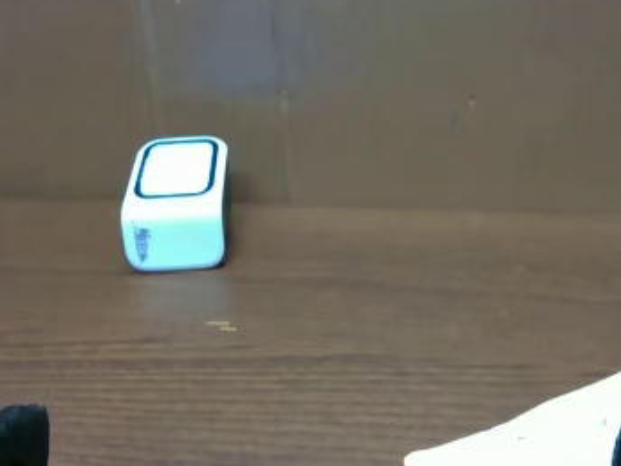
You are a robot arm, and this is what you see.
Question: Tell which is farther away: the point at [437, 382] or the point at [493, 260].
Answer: The point at [493, 260]

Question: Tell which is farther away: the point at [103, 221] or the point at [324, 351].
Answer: The point at [103, 221]

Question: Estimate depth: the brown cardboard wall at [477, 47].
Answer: Roughly 0.550 meters

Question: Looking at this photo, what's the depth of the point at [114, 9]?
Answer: Roughly 0.615 meters

